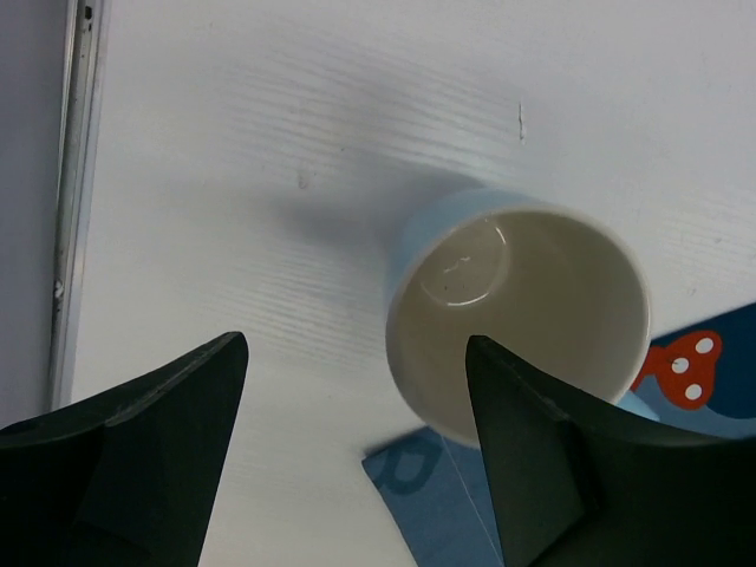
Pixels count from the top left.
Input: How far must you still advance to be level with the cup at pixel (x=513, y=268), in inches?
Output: 2.9 in
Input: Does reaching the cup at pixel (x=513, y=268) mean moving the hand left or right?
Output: right
